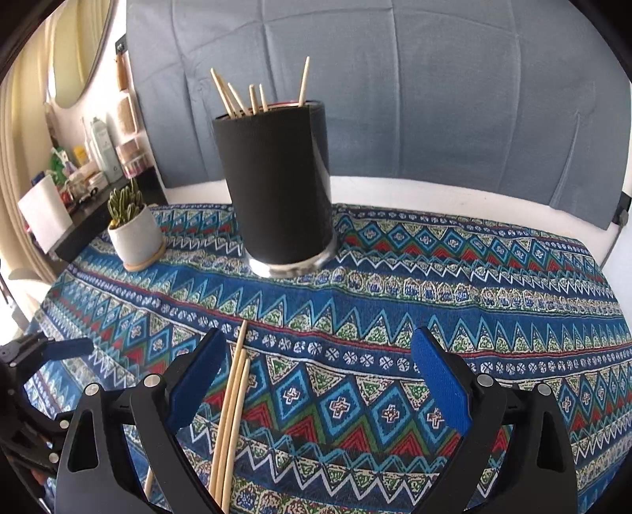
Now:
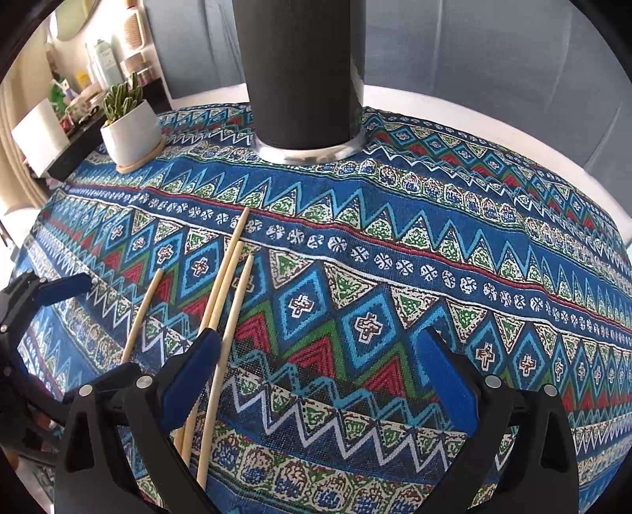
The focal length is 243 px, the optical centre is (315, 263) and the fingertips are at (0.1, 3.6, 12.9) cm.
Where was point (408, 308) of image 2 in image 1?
[369, 391]
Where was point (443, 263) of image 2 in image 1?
[399, 353]
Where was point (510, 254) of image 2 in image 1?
[463, 330]
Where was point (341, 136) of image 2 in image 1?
[315, 250]
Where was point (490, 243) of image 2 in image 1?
[443, 325]
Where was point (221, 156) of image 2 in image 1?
[218, 268]
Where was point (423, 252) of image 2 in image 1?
[382, 347]
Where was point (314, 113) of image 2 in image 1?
[290, 236]
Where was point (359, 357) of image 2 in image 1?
[334, 428]
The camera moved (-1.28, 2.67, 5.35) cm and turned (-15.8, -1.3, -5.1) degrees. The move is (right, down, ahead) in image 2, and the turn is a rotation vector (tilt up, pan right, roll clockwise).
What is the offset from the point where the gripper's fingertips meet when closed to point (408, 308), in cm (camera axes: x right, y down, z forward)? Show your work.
Match in image 1: (369, 391)
Lens distortion: noticeable, but triangulation still works here
Corrected for the turn = (369, 391) rotated by (15.8, 1.3, 5.1) degrees = (362, 319)
Disparity in x = 362 - 408 = -46 px
Pixels from centre = 362 - 315 = 47 px
Depth = (focal length * move right - pixels from centre * move ahead) / disparity = (243 * (-1.28) - 47 * 5.35) / (-46) = (-311.04 - 251.45) / (-46) = -562.49 / (-46) = 12.2 cm
Right of the camera ≈ 5.0 cm
Down from the camera ≈ 2.5 cm
From the fingertips = (right, down, depth) - fingertips = (5.0, 2.5, 12.2) - (0.1, 3.6, 12.9) = (4.9, -1.1, -0.7) cm
Is that point where the fingertips would close? maybe
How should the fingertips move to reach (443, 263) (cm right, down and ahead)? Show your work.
Match in image 1: (399, 353)
Lens distortion: too large to triangulate
Depth ≈ 13.7 cm
Right of the camera ≈ 8.0 cm
Down from the camera ≈ 0.0 cm
From the fingertips = (right, down, depth) - fingertips = (8.0, 0.0, 13.7) - (0.1, 3.6, 12.9) = (7.9, -3.6, 0.8) cm
Is that point where the fingertips would close? no
